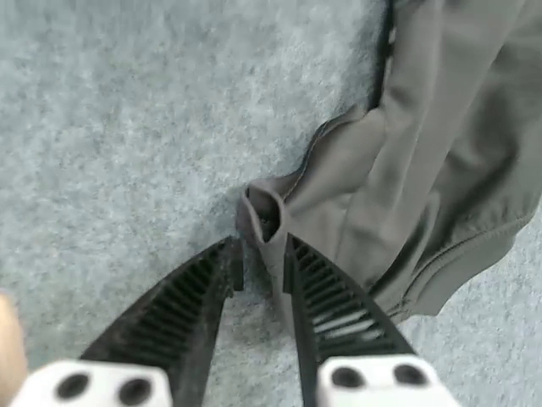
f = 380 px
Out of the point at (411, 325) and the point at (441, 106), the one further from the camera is the point at (411, 325).
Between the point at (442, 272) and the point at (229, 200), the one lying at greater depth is the point at (442, 272).
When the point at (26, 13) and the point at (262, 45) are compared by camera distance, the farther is the point at (262, 45).
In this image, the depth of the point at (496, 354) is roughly 327 millimeters.
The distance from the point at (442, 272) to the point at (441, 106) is 99 millimeters.
